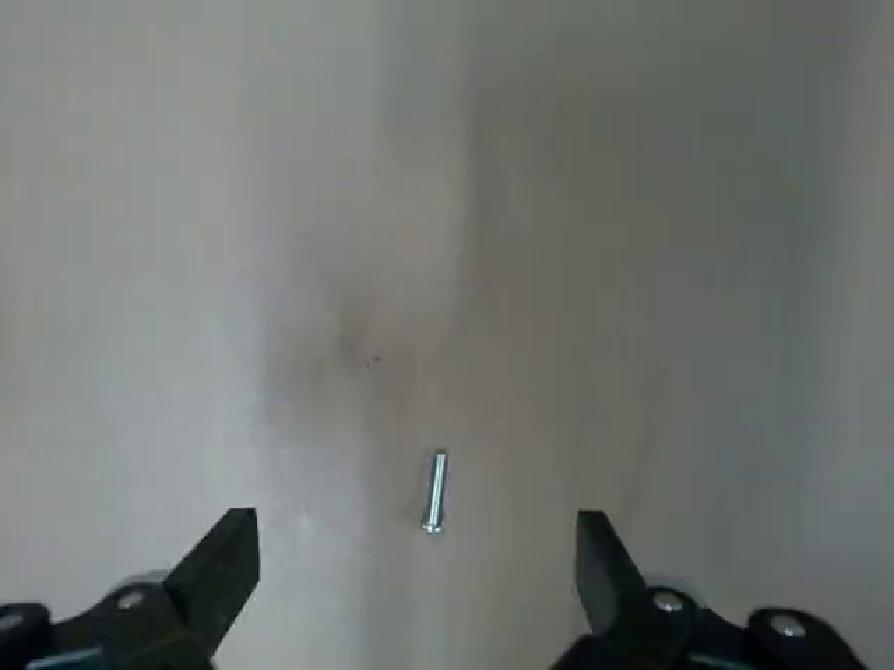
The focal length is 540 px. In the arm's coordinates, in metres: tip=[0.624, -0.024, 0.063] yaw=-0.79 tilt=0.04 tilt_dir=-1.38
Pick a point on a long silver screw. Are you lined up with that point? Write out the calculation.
Long silver screw: pixel (433, 522)
Going straight down, the gripper lands at: (425, 441)
Offset right in the picture ≈ 0.003 m
Offset up in the picture ≈ -0.035 m
Picture right, in the arm's axes = (cos(yaw), sin(yaw)) = (cos(-0.79), sin(-0.79)) = (0.704, -0.710)
Picture up, in the arm's axes = (-sin(yaw), cos(yaw)) = (0.710, 0.704)
Move = offset right * picture right + offset up * picture up = 0.003 * (0.704, -0.710) + (-0.035) * (0.710, 0.704) = (-0.023, -0.027) m
Target = tip + move = (0.624, -0.024) + (-0.023, -0.027) = (0.601, -0.051) m
Distance to move = sqrt((-0.023)^2 + (-0.027)^2) = 0.035 m
Lined up (within 0.02 m)? 0.035 >= 0.02, so no
